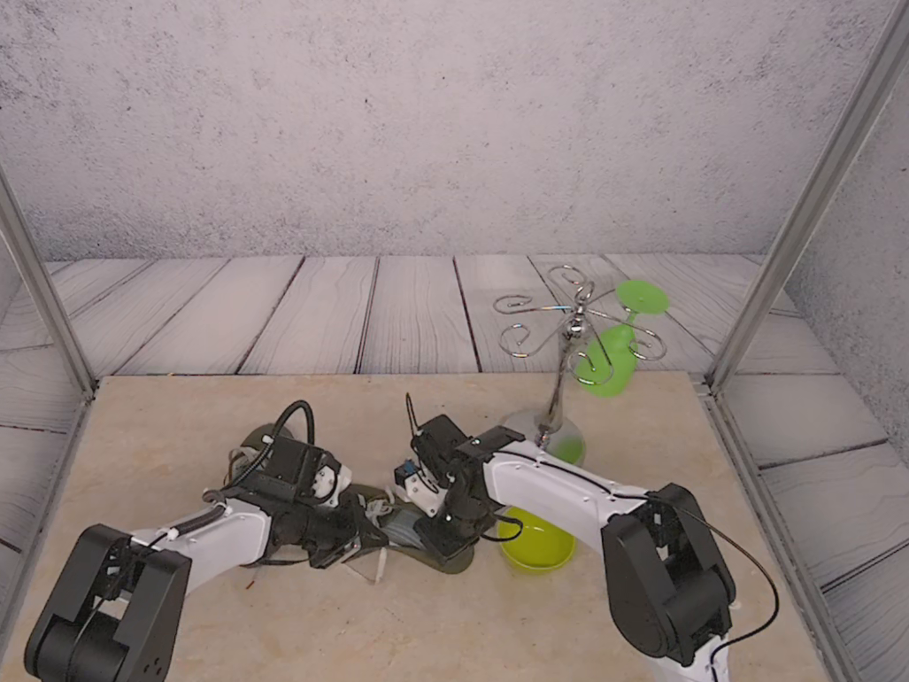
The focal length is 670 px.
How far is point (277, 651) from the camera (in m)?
0.909
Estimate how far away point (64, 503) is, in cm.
107.2
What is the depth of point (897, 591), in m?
0.863
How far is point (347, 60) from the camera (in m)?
0.863
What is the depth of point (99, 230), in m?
1.041
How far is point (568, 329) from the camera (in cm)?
91.3
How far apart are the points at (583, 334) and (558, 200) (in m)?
0.235
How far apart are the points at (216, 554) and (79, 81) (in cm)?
67.1
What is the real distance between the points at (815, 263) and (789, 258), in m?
0.039
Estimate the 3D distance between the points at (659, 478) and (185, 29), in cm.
94.7
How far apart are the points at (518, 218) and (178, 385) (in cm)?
66.6
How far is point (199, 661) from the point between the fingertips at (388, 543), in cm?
29.8
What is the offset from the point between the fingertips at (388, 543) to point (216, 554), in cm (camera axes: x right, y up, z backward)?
-16.8, 4.2, 30.9
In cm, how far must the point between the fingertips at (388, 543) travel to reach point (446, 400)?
37.3
